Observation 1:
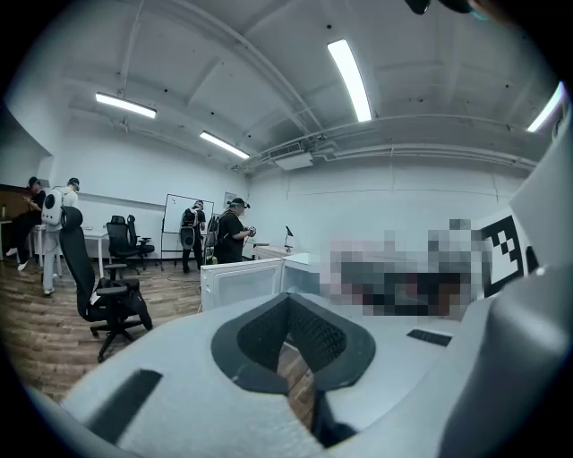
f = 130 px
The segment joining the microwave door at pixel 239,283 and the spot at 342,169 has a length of 331 cm.
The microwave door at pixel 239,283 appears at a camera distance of 48 cm.
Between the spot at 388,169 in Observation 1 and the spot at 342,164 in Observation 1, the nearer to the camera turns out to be the spot at 388,169 in Observation 1.
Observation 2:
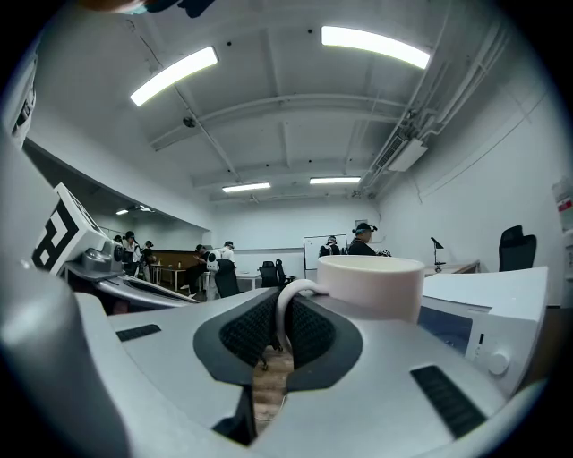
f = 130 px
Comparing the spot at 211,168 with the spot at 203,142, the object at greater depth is the spot at 211,168.
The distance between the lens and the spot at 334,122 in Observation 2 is 211 cm.
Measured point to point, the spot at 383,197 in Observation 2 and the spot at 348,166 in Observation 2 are 167 cm apart.
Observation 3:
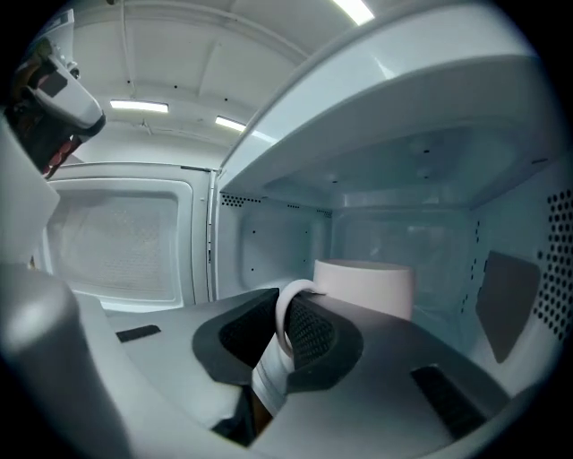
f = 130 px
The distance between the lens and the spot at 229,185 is 14 cm.
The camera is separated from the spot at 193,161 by 302 cm.
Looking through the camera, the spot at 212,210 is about 17 cm away.
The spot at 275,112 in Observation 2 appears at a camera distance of 187 cm.
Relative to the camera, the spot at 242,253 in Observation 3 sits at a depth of 20 cm.
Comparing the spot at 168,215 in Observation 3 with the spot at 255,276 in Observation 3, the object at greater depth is the spot at 255,276 in Observation 3.
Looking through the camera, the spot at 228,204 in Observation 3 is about 18 cm away.
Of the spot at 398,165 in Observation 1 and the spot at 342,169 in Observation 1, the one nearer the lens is the spot at 398,165 in Observation 1.
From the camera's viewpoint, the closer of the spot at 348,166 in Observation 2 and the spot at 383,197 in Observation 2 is the spot at 348,166 in Observation 2.
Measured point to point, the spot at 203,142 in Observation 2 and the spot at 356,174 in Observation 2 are 391 cm apart.
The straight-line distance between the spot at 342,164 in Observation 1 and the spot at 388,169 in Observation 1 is 104 cm.
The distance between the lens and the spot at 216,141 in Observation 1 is 233 cm.
